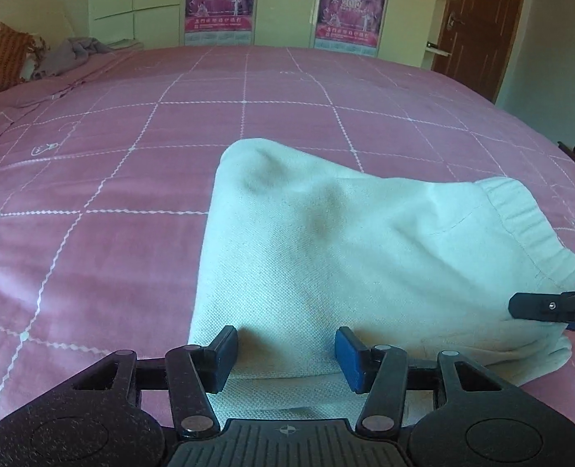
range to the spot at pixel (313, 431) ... 5.7 centimeters
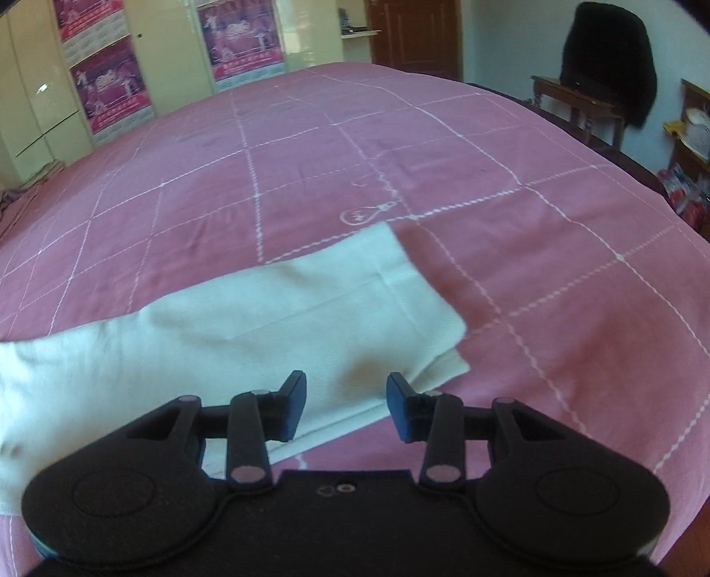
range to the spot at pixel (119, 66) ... 107.5 centimeters
